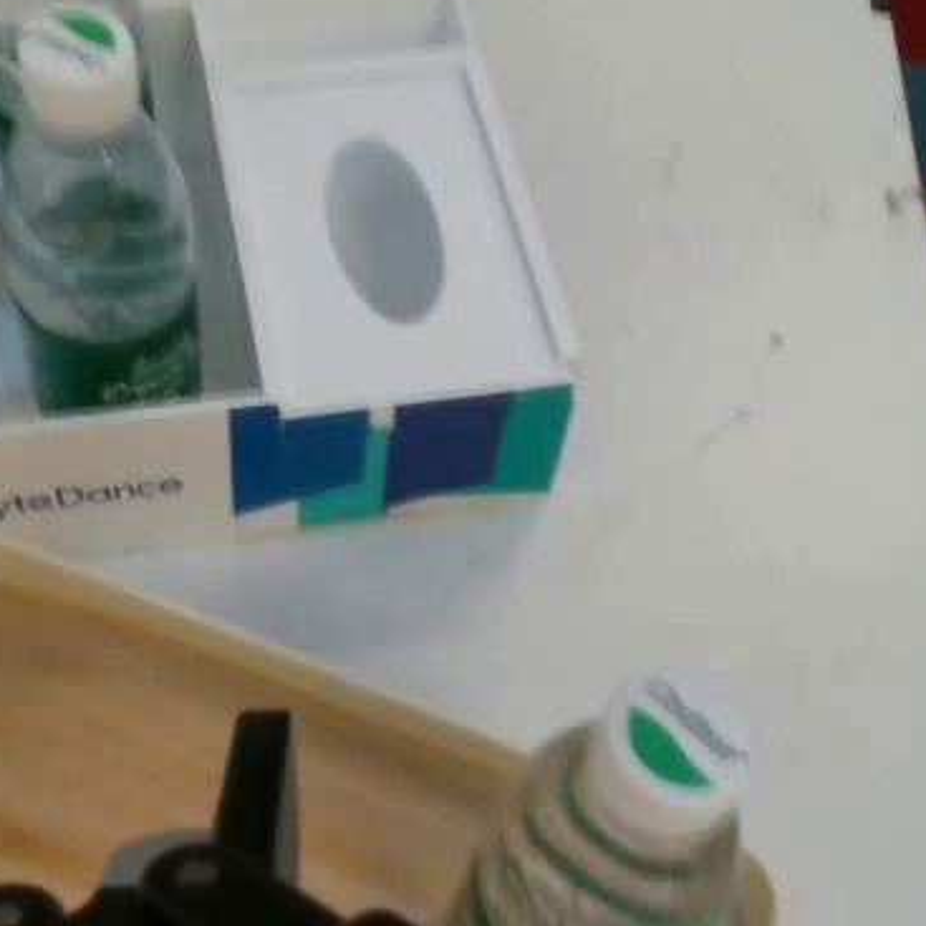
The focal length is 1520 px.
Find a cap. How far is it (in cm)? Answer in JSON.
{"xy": [79, 56], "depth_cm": 41.5}
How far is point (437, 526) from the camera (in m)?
0.56
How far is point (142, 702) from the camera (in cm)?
51.7
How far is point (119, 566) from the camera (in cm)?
55.0
